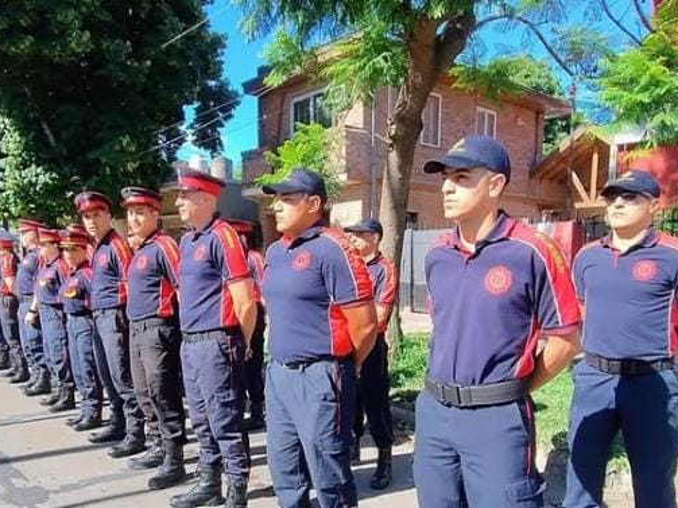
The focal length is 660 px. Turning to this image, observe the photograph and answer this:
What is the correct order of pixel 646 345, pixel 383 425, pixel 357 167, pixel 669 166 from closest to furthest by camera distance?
pixel 646 345 → pixel 383 425 → pixel 669 166 → pixel 357 167

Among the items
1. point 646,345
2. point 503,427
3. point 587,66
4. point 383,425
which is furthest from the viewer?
point 587,66

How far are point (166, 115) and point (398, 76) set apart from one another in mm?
8256

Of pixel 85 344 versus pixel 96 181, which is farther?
pixel 96 181

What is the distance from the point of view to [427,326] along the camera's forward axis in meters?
12.1

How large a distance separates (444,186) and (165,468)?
2980mm

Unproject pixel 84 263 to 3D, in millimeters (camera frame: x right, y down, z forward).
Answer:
(-2371, 87, 6030)

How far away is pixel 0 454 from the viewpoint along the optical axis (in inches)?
198

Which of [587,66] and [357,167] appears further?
[357,167]

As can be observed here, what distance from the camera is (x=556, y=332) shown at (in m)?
2.44

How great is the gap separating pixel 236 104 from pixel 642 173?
13.0 meters

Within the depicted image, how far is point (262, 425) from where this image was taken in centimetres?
600

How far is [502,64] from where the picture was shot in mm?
7470

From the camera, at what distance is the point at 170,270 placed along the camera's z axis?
4.53m

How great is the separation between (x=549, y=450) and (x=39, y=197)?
34.0ft

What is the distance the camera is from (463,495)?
2.52 meters

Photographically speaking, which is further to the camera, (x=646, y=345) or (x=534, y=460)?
(x=646, y=345)

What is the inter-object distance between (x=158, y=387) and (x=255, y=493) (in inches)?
37.8

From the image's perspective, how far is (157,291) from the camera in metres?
4.51

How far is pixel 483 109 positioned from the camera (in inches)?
706

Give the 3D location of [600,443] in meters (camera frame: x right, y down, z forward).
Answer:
(1.28, 0.93, 3.28)

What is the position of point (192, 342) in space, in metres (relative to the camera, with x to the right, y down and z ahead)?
(-0.90, 0.55, 4.01)

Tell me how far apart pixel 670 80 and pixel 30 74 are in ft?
35.7
